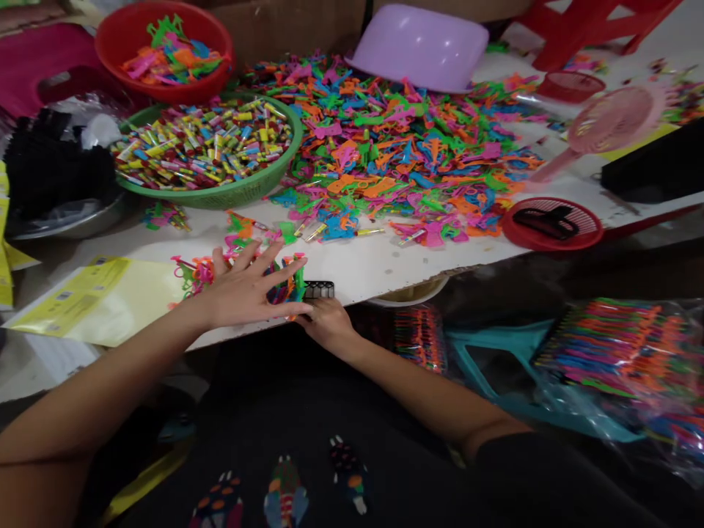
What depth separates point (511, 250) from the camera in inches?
19.62

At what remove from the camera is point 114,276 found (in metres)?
0.367

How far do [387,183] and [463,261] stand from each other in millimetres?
240

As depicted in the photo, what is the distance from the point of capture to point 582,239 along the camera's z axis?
1.644ft

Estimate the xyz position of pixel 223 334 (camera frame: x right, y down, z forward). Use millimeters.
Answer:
(-216, 157, 356)

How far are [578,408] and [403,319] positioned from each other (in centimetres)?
38.0

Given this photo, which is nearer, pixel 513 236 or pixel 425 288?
pixel 513 236

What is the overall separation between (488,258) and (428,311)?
290mm

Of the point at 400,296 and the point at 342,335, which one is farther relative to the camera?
the point at 400,296

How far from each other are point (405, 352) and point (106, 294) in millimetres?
717

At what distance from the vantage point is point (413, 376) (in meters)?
0.311

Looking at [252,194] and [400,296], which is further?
[400,296]

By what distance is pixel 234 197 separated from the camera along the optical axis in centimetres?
38.7

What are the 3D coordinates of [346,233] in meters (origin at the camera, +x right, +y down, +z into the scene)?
(-0.015, -0.077, 0.450)

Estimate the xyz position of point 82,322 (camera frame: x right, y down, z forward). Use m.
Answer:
(-0.447, 0.129, 0.304)

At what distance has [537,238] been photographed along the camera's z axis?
1.607 ft

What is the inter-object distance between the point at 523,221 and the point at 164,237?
71.4 centimetres

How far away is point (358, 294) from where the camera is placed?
16.56 inches

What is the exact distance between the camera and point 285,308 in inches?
9.73

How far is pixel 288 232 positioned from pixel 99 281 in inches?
15.22

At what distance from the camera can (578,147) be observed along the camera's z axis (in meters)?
0.456
